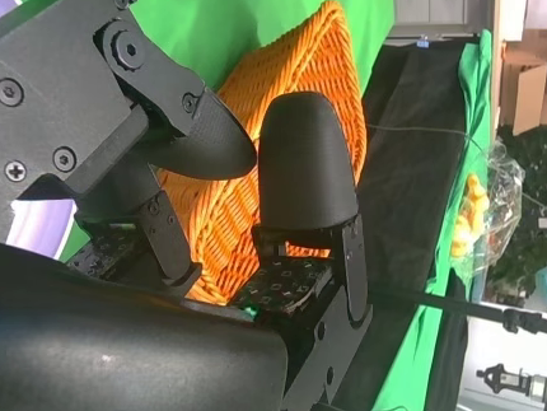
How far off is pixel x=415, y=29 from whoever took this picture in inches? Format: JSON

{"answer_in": 92.1}

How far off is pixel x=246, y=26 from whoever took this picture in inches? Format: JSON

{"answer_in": 18.1}

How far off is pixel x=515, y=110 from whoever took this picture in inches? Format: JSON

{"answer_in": 91.5}

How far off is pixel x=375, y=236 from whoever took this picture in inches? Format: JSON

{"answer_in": 41.6}

